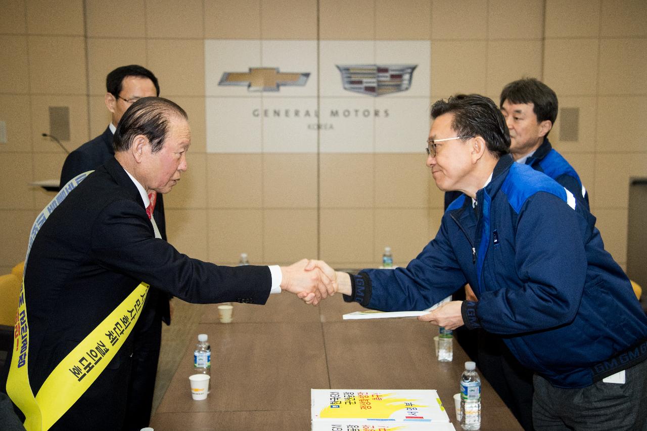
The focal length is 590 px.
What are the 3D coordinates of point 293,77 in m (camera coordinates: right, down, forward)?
(-0.33, -1.55, 6.63)

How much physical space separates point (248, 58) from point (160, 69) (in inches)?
38.2

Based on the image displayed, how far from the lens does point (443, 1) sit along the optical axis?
6.55m

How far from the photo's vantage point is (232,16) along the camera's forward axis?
6.50m

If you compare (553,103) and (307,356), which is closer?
(307,356)

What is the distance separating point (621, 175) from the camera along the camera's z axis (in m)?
6.69

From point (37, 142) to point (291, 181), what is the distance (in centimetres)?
282

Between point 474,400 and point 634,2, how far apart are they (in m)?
6.25

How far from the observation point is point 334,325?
294cm

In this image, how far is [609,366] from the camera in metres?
1.86

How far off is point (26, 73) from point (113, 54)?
0.94 meters

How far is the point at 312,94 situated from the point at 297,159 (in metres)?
0.75

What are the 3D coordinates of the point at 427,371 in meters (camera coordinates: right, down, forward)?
(0.39, 0.59, 2.23)

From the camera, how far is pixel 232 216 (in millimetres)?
6781

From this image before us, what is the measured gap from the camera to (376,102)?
6.69 metres

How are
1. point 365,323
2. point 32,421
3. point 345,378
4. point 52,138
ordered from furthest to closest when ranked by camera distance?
point 52,138 → point 365,323 → point 345,378 → point 32,421

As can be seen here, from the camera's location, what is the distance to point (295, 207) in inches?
268

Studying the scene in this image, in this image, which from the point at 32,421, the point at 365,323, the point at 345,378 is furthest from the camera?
the point at 365,323

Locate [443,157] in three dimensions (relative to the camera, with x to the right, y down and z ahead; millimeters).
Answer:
(413, -201, 2041)

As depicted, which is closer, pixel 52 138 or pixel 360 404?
pixel 360 404

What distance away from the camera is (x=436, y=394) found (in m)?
1.95

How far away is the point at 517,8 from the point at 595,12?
0.83 metres

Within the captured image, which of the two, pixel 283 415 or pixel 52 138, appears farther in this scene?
pixel 52 138
